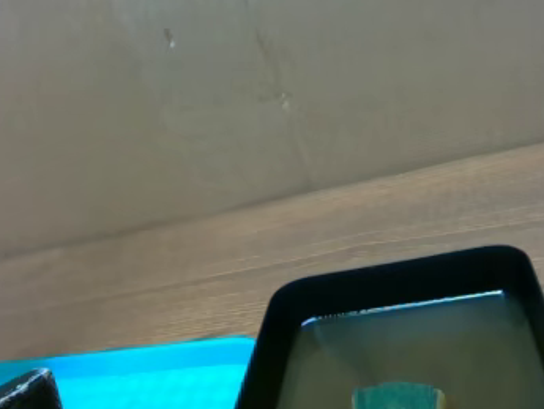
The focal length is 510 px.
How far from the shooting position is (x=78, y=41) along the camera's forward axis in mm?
617

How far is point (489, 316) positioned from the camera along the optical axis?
13.56 inches

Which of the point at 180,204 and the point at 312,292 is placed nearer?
the point at 312,292

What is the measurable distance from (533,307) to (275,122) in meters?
0.383

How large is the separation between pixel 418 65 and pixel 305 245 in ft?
0.769

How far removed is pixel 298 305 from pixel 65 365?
224 millimetres

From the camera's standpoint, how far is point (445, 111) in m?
0.575

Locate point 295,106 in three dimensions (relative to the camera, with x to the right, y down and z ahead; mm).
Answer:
(29, -115, 606)

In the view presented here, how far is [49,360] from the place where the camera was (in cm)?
47.6

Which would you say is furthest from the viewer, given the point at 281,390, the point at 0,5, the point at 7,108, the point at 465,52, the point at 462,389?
the point at 7,108

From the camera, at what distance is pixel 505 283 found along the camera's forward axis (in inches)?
13.92

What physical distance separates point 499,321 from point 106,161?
1.747ft

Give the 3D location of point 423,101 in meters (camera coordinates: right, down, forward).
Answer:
(0.174, -0.117, 0.575)

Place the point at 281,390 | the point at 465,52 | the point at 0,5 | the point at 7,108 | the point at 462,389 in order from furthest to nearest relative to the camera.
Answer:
1. the point at 7,108
2. the point at 0,5
3. the point at 465,52
4. the point at 281,390
5. the point at 462,389

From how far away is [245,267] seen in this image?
534mm

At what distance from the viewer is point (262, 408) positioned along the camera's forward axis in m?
0.325

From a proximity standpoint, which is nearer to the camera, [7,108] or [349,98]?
[349,98]

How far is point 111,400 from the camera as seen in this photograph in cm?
41.1

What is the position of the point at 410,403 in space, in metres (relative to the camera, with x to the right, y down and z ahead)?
(0.075, 0.107, 0.269)

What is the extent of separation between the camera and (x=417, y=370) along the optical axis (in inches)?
12.84

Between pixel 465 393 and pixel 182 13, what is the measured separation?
1.578ft

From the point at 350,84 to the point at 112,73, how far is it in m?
0.286
